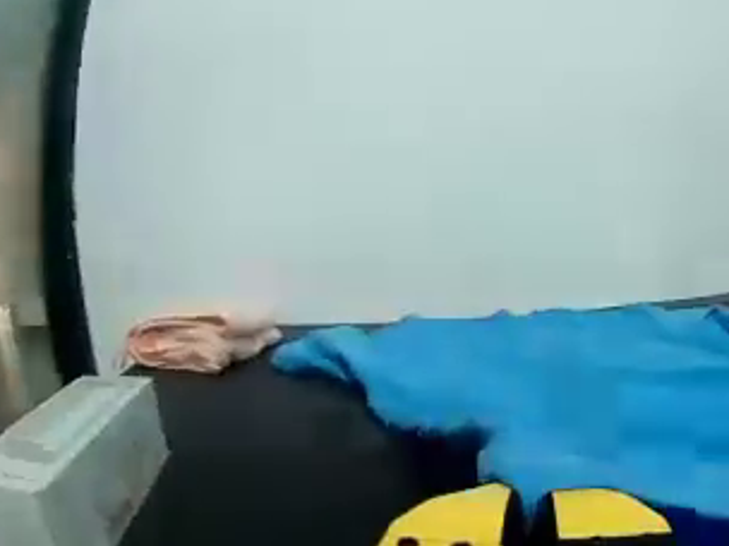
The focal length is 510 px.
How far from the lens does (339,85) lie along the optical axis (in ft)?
2.471

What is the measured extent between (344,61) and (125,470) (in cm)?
65.4

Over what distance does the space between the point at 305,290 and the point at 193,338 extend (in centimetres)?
26.1

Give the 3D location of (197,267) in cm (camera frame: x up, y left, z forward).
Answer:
(0.8, 27.4, 79.6)

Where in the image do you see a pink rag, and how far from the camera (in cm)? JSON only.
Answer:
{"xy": [197, 338], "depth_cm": 56.7}

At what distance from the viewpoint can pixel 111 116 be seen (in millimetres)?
756

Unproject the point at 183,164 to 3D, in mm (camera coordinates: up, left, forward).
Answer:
(166, 300, 770)

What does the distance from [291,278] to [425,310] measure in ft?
0.718

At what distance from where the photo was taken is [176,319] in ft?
1.913

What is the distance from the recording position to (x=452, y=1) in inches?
28.80

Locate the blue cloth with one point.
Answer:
(720, 415)

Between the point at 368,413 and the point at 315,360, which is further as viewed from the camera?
the point at 315,360

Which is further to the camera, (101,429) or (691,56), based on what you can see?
(691,56)

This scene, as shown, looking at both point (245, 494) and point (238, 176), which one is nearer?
point (245, 494)

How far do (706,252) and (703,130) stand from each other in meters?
0.235

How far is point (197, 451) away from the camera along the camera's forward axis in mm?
380

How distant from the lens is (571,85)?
746mm

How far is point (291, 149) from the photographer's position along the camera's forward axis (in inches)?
30.24

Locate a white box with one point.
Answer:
(63,475)

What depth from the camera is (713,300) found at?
74.5cm
